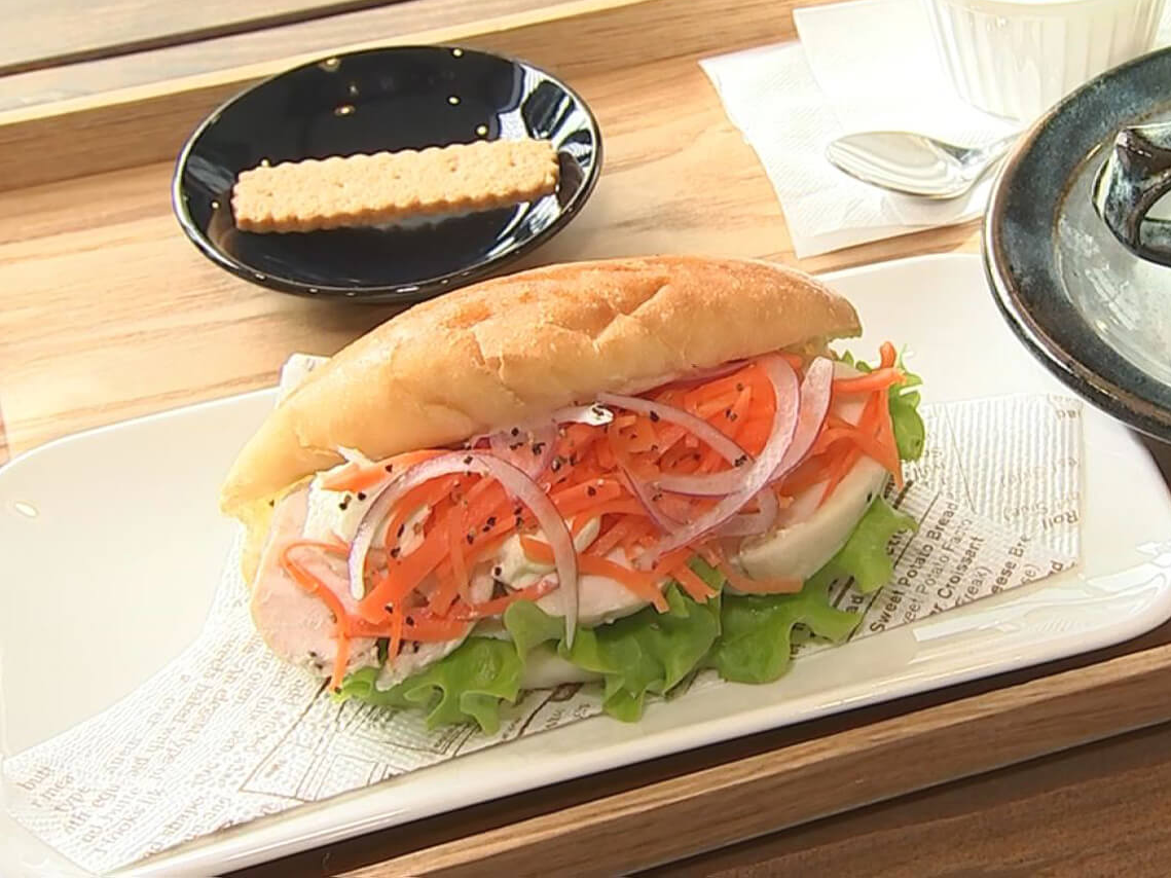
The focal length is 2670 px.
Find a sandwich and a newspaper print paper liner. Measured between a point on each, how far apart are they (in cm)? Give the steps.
Sandwich: pixel (578, 487), depth ≈ 52.6 cm
Newspaper print paper liner: pixel (327, 746), depth ≈ 51.2 cm
Difference across the image ≈ 6.7 cm
Depth difference = 52.6 − 51.2 = 1.4 cm
Straight-line distance = √(difference across the image² + depth difference²) = √(6.7² + 1.4²) = 6.8 cm
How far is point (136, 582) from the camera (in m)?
0.55
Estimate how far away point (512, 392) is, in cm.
52.7
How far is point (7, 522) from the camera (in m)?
0.56
